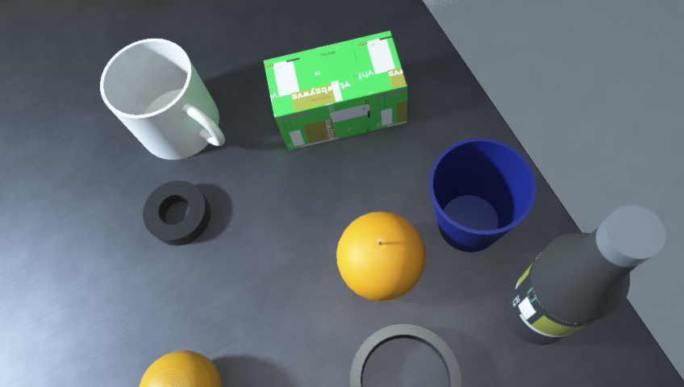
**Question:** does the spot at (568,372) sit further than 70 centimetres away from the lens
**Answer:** no

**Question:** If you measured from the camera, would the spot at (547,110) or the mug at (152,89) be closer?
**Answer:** the mug at (152,89)

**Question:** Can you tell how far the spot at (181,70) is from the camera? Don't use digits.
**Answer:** sixty centimetres

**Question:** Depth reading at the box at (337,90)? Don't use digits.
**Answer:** fifty-four centimetres

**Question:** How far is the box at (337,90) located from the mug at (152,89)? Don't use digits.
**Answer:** twenty-two centimetres

